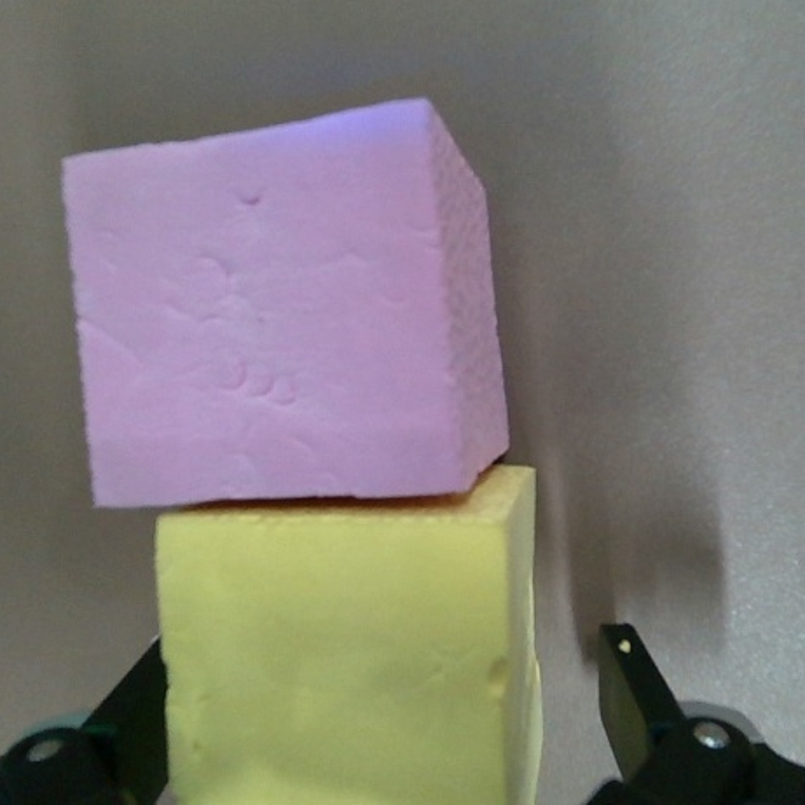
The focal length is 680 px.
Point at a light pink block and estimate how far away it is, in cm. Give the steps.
Position in the image: (285, 282)
Opposite edges: (268, 129), (303, 496)
Span in the image = √((303 - 268)² + (496 - 129)²) = 369 px
True span ≈ 5.7 cm
Depth = focal length × true span / span in the image = 680 × 5.7 / 369 = 10.5 cm
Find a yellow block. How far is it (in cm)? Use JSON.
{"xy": [350, 639], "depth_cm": 10.3}
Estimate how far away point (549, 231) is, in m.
0.153
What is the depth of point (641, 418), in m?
0.151
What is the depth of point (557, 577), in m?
0.155
